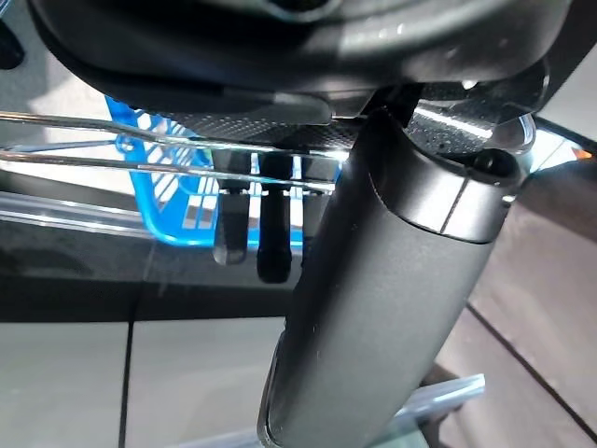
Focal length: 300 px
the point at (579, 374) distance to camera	78.3 centimeters
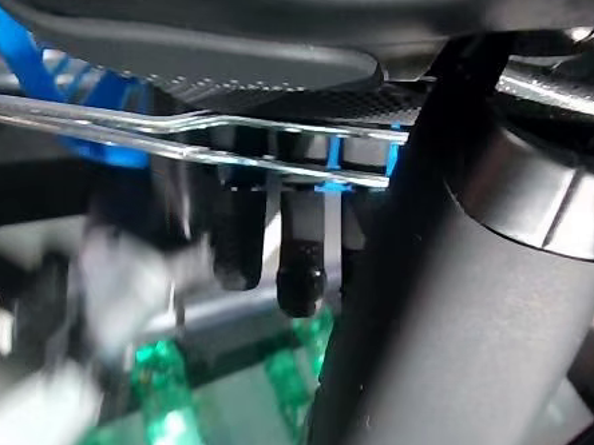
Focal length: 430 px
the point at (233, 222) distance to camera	20.1 centimeters
